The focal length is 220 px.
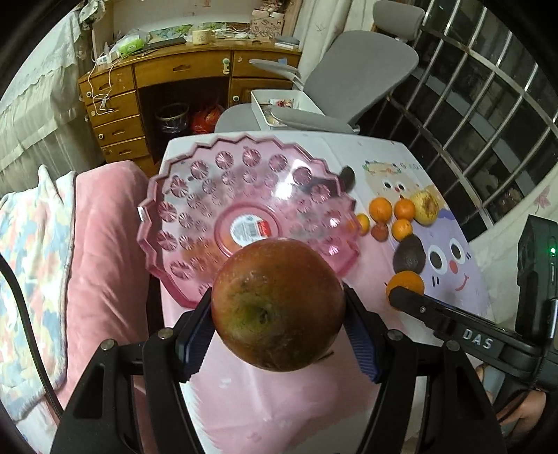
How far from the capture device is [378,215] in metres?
0.349

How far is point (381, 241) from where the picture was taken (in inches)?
13.64

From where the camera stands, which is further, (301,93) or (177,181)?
(301,93)

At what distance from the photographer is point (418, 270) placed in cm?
28.0

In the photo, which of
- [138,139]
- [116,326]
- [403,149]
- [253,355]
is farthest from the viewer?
[138,139]

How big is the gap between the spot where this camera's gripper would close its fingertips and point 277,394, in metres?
0.174

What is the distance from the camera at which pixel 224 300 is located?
0.085 metres

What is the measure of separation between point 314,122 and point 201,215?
1.227 ft

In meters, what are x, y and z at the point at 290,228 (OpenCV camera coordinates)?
(0.018, -0.012, 0.318)

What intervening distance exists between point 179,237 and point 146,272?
0.393 meters

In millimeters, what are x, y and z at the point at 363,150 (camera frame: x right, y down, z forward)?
(217, -219, 481)

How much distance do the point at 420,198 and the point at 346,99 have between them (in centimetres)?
46.2

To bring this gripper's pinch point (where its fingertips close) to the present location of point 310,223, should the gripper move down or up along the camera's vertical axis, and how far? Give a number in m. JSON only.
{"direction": "up", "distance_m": 0.054}

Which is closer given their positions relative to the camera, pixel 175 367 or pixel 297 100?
pixel 175 367

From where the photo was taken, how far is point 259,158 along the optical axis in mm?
331

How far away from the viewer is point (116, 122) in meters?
0.810

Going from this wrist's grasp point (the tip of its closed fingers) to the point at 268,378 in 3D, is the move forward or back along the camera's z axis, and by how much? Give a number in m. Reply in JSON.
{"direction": "forward", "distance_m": 0.088}

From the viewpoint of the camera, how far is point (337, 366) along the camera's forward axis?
236 millimetres

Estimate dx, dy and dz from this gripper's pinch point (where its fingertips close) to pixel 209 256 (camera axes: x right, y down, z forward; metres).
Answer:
(-0.090, -0.009, 0.142)

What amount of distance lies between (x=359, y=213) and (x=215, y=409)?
37.8cm

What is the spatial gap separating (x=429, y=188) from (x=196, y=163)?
0.567 meters

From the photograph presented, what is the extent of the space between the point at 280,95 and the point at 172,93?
88.0 cm

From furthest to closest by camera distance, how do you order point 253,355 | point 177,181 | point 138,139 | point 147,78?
point 138,139 > point 147,78 > point 177,181 > point 253,355

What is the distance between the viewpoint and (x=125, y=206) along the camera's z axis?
462mm

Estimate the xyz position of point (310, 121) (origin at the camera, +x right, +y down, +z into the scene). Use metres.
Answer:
(0.081, -0.286, 0.474)

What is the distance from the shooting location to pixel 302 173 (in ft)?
1.068

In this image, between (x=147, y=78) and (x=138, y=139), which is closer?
(x=147, y=78)
